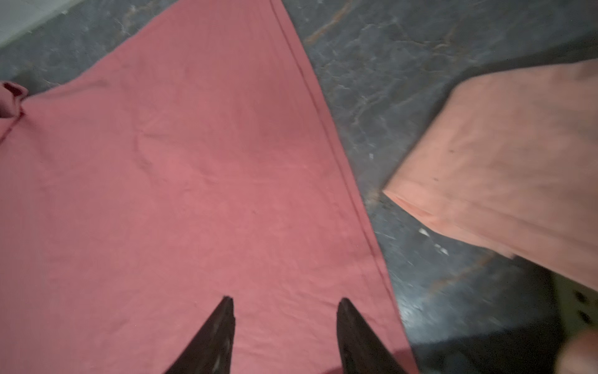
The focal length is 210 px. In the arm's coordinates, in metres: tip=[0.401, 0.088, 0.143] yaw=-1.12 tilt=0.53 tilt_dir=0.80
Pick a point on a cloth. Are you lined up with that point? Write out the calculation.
Cloth: at (181, 181)
Where the gripper would land: (308, 240)
Error right in the picture ≈ -0.150 m
Error up in the picture ≈ 0.062 m
Picture right, in the arm's axes = (cos(yaw), sin(yaw)) = (cos(-1.12), sin(-1.12)) = (0.436, -0.900)
Picture up, in the arm's axes = (-sin(yaw), cos(yaw)) = (0.900, 0.436)
Move = error right · picture right + error up · picture up = -0.150 · (0.436, -0.900) + 0.062 · (0.900, 0.436) = (-0.010, 0.162) m
Target = tip + move = (0.401, 0.088) + (-0.010, 0.162) = (0.391, 0.250) m
Length of the move = √((-0.010)² + 0.162²) = 0.162 m
Lined up (within 0.02 m)? 0.162 ≥ 0.02, so no
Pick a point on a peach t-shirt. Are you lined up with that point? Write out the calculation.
Peach t-shirt: at (505, 161)
Where the gripper would land: (308, 240)
Error right in the picture ≈ 0.154 m
Error up in the picture ≈ 0.069 m
Picture right, in the arm's axes = (cos(yaw), sin(yaw)) = (cos(-1.12), sin(-1.12)) = (0.436, -0.900)
Picture up, in the arm's axes = (-sin(yaw), cos(yaw)) = (0.900, 0.436)
Move = error right · picture right + error up · picture up = 0.154 · (0.436, -0.900) + 0.069 · (0.900, 0.436) = (0.129, -0.109) m
Target = tip + move = (0.401, 0.088) + (0.129, -0.109) = (0.530, -0.021) m
Length of the move = √(0.129² + (-0.109)²) = 0.169 m
Lined up (within 0.02 m)? 0.169 ≥ 0.02, so no
